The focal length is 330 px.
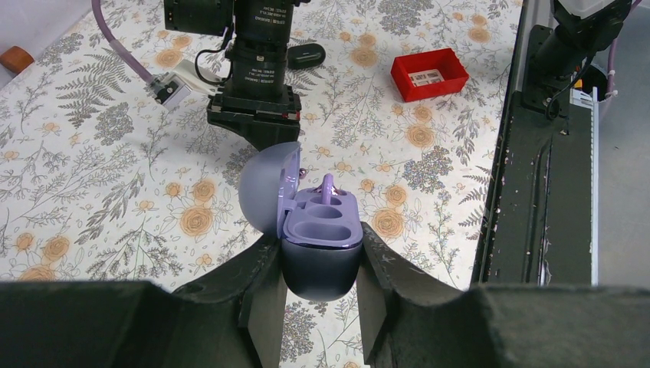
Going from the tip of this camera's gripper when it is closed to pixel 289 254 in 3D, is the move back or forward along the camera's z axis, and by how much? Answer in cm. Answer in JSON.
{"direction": "back", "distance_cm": 4.1}

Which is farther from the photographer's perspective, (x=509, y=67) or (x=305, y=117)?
(x=509, y=67)

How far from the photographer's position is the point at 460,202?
0.435m

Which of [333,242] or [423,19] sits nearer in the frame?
[333,242]

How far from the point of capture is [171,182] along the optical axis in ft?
1.399

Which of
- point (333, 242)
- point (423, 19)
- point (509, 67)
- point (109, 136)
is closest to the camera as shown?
point (333, 242)

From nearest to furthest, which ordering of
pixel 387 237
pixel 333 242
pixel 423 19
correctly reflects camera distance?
pixel 333 242
pixel 387 237
pixel 423 19

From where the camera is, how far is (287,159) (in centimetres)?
12.2

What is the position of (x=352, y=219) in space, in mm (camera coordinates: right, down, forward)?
(9, 11, 118)

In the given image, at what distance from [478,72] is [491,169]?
185 mm

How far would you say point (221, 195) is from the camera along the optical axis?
422 mm

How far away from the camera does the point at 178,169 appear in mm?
435

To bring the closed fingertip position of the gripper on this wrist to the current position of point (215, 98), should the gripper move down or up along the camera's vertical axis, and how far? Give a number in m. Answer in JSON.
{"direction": "up", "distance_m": 0.110}

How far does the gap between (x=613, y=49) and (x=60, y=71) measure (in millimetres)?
912

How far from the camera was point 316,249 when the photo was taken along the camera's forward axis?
104 millimetres

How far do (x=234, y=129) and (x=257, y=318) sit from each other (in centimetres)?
31.6

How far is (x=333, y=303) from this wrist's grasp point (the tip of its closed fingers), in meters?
0.248

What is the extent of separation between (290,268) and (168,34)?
57.8 centimetres

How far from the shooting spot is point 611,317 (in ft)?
0.106

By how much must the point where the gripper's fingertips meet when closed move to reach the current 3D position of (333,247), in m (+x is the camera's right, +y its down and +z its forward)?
(0.004, 0.000, -0.045)

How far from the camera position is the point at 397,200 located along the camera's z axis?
43.2cm

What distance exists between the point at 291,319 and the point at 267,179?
290mm

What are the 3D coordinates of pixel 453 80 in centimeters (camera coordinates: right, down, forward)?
(18.9, -16.0, 48.8)

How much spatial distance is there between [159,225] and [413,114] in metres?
0.381

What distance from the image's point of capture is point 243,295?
0.069 meters

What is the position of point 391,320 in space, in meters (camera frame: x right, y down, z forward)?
(0.013, 0.027, 0.066)
